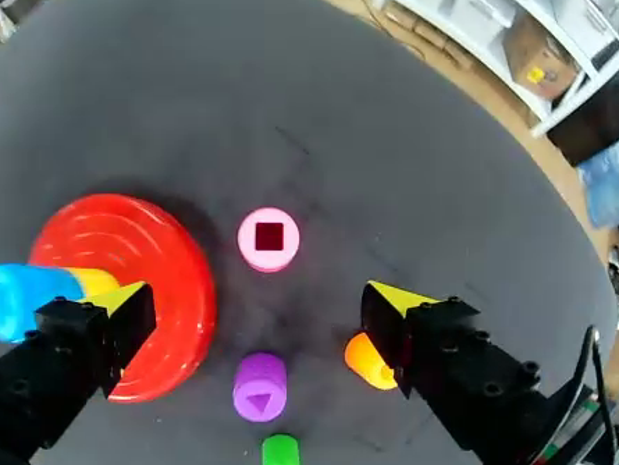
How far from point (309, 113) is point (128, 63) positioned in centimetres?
20.3

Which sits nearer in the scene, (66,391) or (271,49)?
(66,391)

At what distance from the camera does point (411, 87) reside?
25.9cm

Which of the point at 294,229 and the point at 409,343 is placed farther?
the point at 294,229

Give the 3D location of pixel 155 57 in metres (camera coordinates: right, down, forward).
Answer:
(-0.157, -0.177, 0.233)

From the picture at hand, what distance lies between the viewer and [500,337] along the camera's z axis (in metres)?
0.233

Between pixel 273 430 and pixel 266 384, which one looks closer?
pixel 266 384

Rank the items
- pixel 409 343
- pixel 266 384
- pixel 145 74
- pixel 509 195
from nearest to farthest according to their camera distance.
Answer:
1. pixel 409 343
2. pixel 266 384
3. pixel 145 74
4. pixel 509 195

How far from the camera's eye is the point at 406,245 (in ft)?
0.766

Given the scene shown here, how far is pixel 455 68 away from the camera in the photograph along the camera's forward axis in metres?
1.138

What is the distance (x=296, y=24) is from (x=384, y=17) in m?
1.282

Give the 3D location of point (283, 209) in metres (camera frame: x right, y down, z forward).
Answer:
(-0.020, -0.018, 0.226)

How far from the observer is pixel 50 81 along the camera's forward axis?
0.696 feet

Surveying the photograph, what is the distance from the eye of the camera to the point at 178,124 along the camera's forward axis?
22.5 cm

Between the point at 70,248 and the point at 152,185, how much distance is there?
89 mm

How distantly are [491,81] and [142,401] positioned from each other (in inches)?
66.78

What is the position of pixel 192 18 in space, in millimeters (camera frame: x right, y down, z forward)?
(-126, -236, 245)

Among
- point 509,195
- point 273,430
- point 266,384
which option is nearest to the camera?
point 266,384

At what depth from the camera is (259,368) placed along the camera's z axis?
18.1 centimetres

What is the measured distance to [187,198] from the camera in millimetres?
217

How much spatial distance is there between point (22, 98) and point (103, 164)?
0.645 feet

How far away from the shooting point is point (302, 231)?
22.5 centimetres

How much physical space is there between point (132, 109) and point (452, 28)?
4.625 ft
